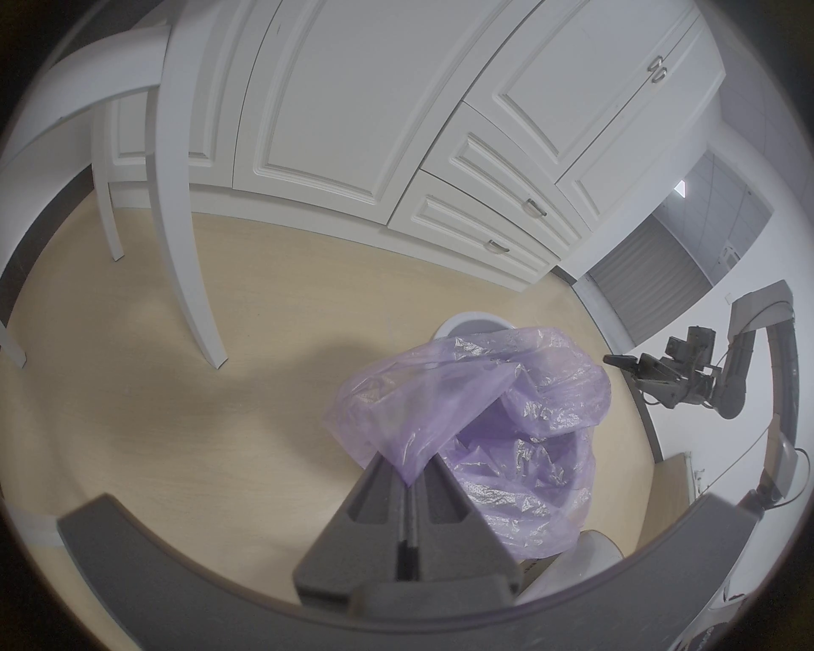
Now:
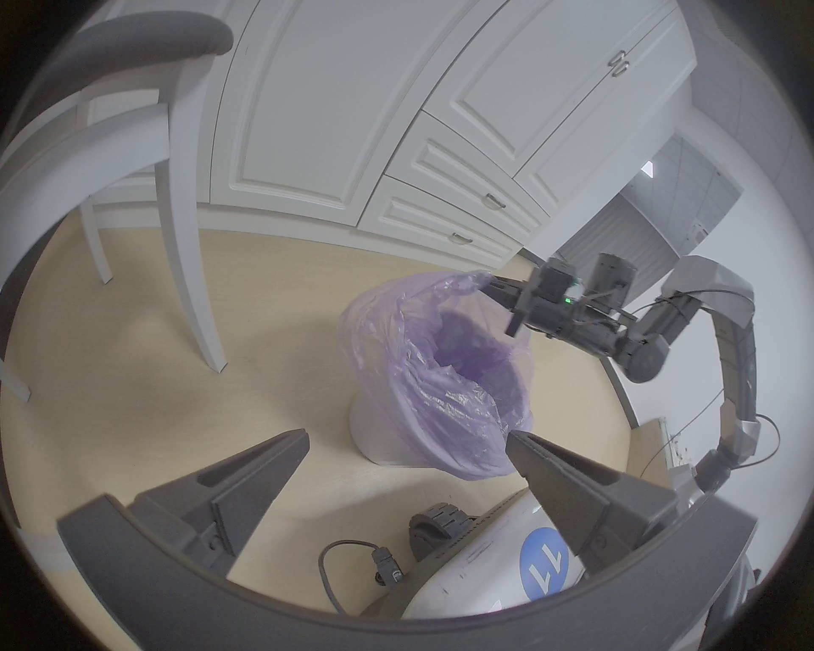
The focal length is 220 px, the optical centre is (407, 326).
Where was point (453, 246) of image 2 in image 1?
[489, 255]
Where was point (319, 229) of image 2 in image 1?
[346, 225]
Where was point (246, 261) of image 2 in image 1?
[265, 252]
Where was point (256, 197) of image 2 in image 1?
[281, 185]
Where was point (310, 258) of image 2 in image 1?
[334, 255]
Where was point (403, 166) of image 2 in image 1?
[441, 161]
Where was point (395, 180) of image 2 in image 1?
[431, 176]
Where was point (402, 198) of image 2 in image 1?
[438, 197]
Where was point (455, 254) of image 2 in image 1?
[490, 264]
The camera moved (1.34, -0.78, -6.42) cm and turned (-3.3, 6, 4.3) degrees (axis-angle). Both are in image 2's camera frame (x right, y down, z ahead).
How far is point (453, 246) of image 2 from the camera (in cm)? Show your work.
In image 1: (489, 255)
Lens distortion: small
With the camera's turn undone = (489, 255) rotated by (3.3, -6, -4.3) degrees = (459, 238)
Shift in y = 238 - 246 = -8 px, too small to triangulate
Estimated depth ~ 82.4 cm
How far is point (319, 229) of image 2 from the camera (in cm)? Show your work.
In image 1: (346, 225)
Lens distortion: too large to triangulate
Estimated depth ~ 58.2 cm
